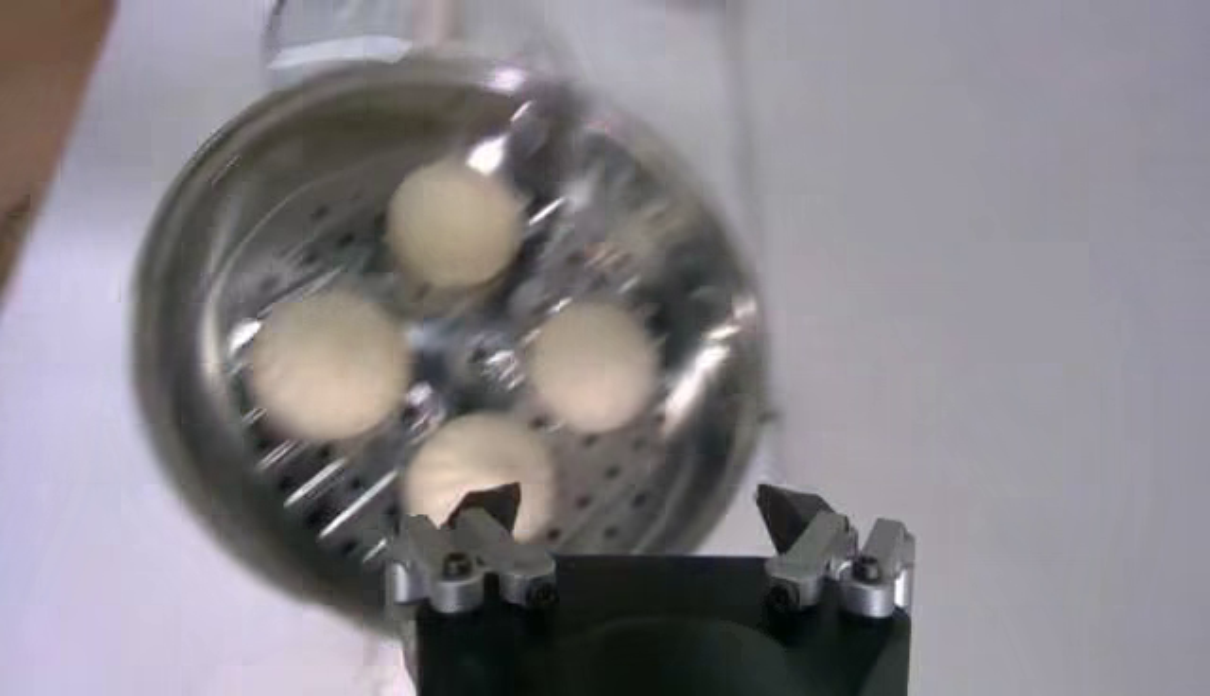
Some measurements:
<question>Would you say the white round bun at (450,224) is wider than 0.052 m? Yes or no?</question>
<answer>yes</answer>
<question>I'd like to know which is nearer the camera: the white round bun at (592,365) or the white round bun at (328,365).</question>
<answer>the white round bun at (328,365)</answer>
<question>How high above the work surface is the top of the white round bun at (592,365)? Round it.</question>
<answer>approximately 0.19 m</answer>
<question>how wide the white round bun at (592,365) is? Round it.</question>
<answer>approximately 0.07 m</answer>
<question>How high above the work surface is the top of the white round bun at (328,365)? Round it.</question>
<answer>approximately 0.19 m</answer>
